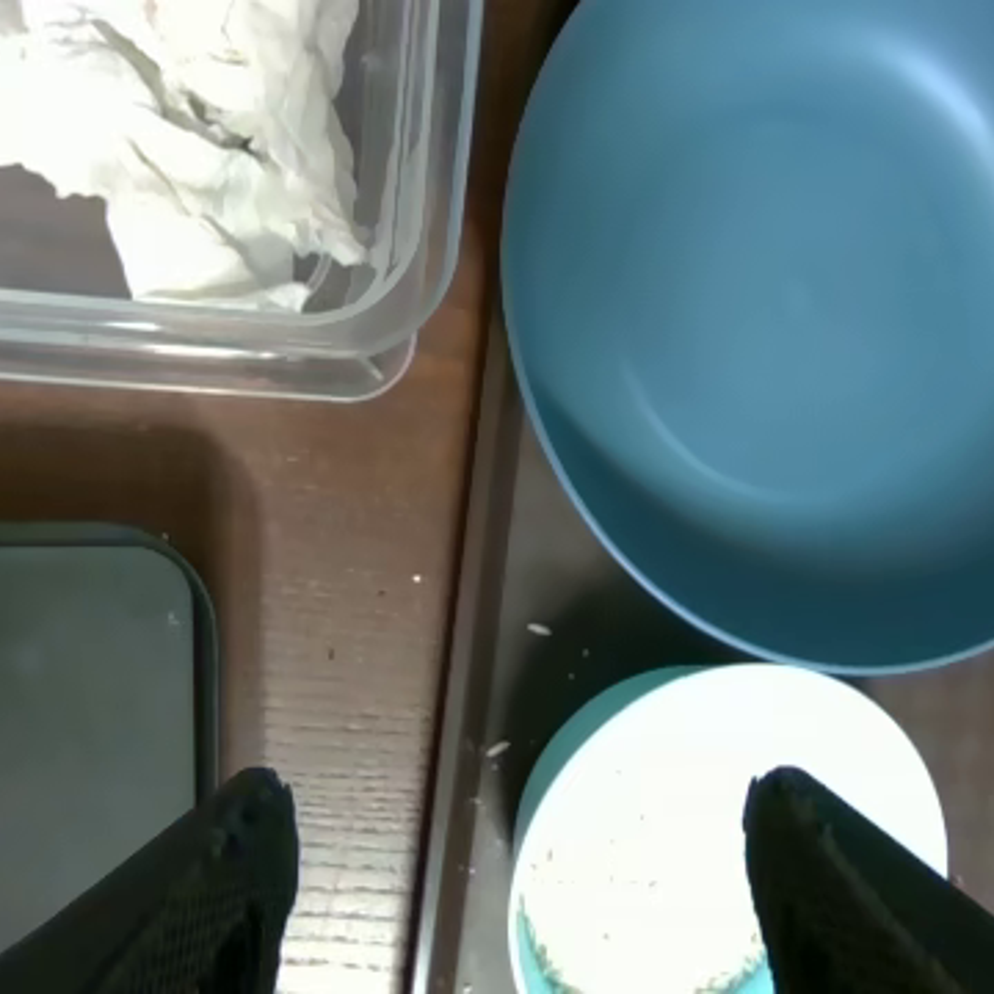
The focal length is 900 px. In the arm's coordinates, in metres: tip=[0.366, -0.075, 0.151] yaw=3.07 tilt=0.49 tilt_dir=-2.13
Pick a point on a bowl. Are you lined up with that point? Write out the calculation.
Bowl: at (658, 755)
Where the gripper would land: (371, 605)
Offset right in the picture ≈ 0.080 m
Offset up in the picture ≈ -0.043 m
Picture right, in the arm's axes = (cos(yaw), sin(yaw)) = (cos(3.07), sin(3.07)) = (-0.997, 0.072)
Picture up, in the arm's axes = (-sin(yaw), cos(yaw)) = (-0.072, -0.997)
Move = offset right * picture right + offset up * picture up = 0.080 * (-0.997, 0.072) + (-0.043) * (-0.072, -0.997) = (-0.077, 0.049) m
Target = tip + move = (0.366, -0.075) + (-0.077, 0.049) = (0.289, -0.026) m
Distance to move = sqrt((-0.077)^2 + 0.049^2) = 0.091 m
Lined up (within 0.02 m)? 0.091 >= 0.02, so no
